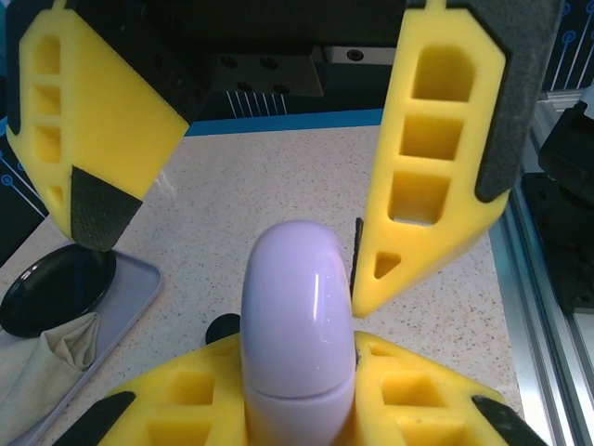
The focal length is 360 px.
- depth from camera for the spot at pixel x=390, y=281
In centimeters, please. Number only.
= 7.3
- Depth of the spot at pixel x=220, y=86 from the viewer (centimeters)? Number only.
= 14.8
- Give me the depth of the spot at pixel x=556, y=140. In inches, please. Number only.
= 13.0
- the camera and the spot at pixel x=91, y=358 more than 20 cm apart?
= yes
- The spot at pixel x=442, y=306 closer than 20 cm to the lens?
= no
